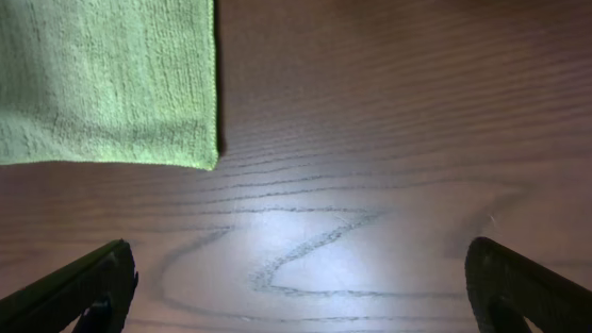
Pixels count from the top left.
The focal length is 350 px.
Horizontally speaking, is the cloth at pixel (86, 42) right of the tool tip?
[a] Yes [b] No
[b]
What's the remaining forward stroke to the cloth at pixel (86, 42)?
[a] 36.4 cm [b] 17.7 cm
[b]
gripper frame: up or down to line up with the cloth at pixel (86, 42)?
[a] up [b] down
[a]
